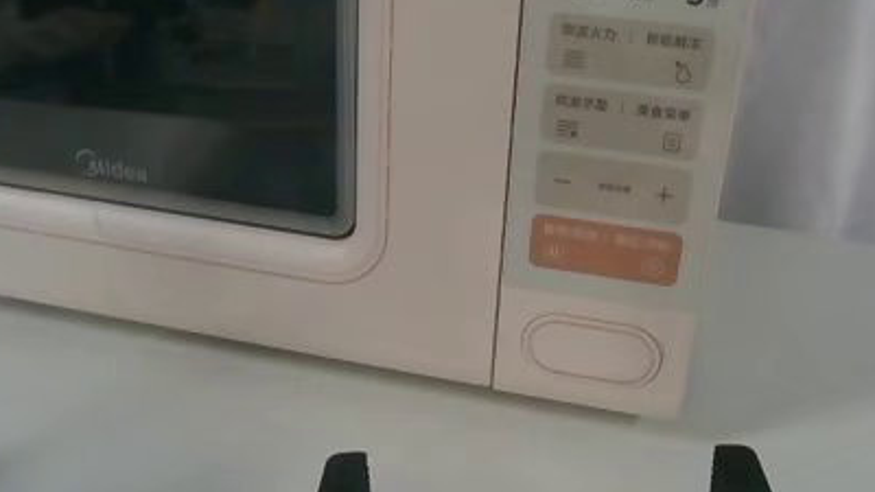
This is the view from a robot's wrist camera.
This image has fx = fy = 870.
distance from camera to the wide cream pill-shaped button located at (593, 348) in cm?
35.2 centimetres
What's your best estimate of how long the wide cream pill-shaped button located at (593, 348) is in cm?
5.7 centimetres
